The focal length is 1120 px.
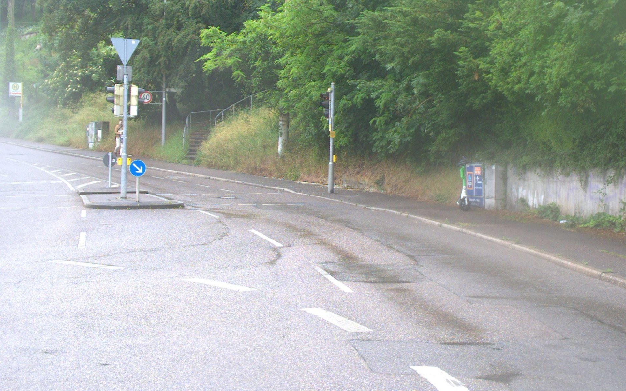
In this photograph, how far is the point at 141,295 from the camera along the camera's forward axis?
12.6 m

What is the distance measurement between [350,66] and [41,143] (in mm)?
31456

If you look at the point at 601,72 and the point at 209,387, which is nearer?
the point at 209,387

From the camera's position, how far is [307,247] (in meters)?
18.5

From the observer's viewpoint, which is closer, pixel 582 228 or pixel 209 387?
pixel 209 387

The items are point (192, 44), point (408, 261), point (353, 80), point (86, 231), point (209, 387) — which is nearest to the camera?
point (209, 387)

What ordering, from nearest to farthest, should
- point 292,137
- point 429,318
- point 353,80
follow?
point 429,318 → point 353,80 → point 292,137

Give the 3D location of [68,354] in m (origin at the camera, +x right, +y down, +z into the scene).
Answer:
(-1.97, 1.31, 9.08)

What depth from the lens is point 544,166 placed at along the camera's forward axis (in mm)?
24837

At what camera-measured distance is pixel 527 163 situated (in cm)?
2554

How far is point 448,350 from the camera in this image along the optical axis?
9.47m

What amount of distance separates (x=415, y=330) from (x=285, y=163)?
31.2 m

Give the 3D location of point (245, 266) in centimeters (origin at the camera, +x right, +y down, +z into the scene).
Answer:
(-92, 105, 1569)

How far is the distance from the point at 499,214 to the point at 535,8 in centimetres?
543

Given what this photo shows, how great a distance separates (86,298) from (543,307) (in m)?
5.08

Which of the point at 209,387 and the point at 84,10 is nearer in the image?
the point at 209,387

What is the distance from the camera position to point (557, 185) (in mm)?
24208

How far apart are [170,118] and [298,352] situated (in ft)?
157

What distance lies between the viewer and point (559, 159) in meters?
23.8

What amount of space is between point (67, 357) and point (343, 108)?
2521 cm

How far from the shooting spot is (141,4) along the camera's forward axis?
5390cm

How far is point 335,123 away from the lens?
120 ft

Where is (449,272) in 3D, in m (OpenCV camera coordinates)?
(1.91, 1.12, 15.39)
